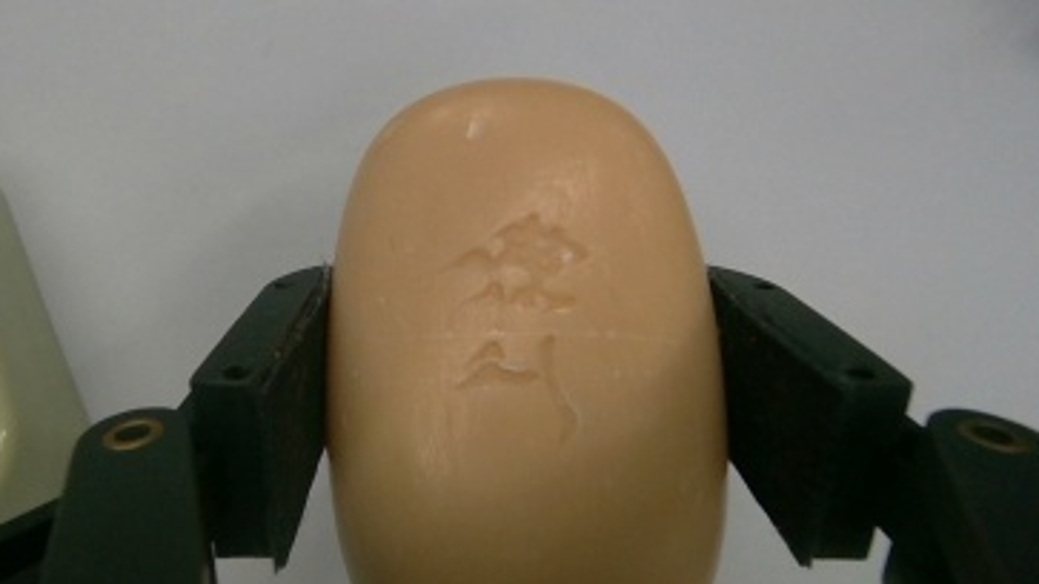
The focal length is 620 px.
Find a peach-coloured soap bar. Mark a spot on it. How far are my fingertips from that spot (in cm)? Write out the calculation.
Where the fingertips would meet: at (502, 316), depth ≈ 11.4 cm
Peach-coloured soap bar: at (528, 445), depth ≈ 7.3 cm
Ahead = object depth - fingertip depth = 7.3 - 11.4 = -4.1 cm
Right of the fingertips ≈ 0.0 cm
Down from the fingertips ≈ 1.2 cm
Total distance = sqrt(ahead^2 + right^2 + down^2) = sqrt((-4.1)^2 + 0.0^2 + 1.2^2) = 4.3 cm
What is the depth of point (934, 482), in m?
0.060
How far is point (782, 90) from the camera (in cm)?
20.8
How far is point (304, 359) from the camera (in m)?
0.080
